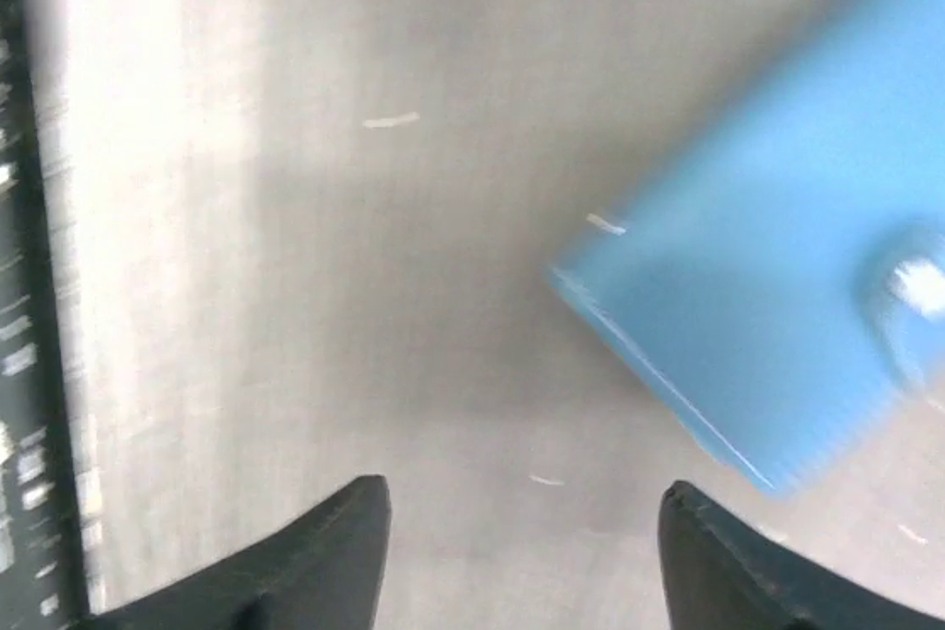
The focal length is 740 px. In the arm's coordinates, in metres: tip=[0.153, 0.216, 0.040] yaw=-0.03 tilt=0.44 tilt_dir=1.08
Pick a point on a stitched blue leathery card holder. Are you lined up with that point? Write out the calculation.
Stitched blue leathery card holder: at (928, 166)
Where the gripper would land: (494, 425)
Error right in the image ≈ 0.079 m
Error up in the image ≈ 0.061 m
Image right, in the arm's axes = (cos(yaw), sin(yaw)) = (cos(-0.03), sin(-0.03)) = (1.000, -0.030)
Image up, in the arm's axes = (-sin(yaw), cos(yaw)) = (0.030, 1.000)
Move = error right * image right + error up * image up = 0.079 * (1.000, -0.030) + 0.061 * (0.030, 1.000) = (0.081, 0.059) m
Goal = tip + move = (0.153, 0.216) + (0.081, 0.059) = (0.234, 0.275) m
Length of the move = sqrt(0.081^2 + 0.059^2) = 0.100 m
Lined up (within 0.02 m)? 0.100 >= 0.02, so no
